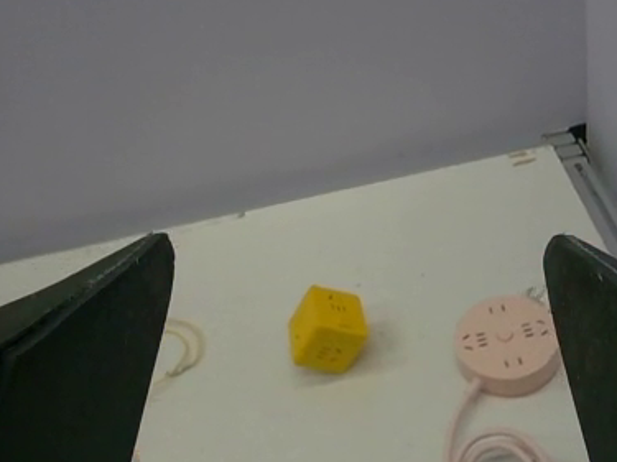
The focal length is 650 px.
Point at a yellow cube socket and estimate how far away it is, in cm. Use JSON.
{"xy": [326, 326], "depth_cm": 62.9}
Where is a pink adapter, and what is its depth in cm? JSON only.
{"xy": [505, 336], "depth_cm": 62.8}
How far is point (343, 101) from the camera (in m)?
0.883
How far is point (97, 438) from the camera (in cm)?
10.8
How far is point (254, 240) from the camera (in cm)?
87.3
